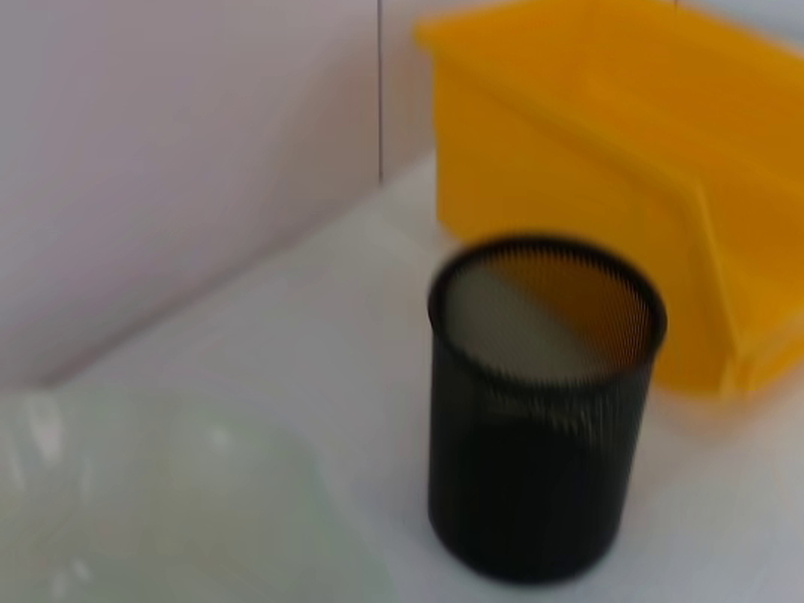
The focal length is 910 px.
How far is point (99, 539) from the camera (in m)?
0.33
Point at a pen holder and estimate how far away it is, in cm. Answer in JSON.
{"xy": [542, 409], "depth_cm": 29.4}
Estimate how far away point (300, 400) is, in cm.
40.7
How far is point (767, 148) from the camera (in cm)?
47.0
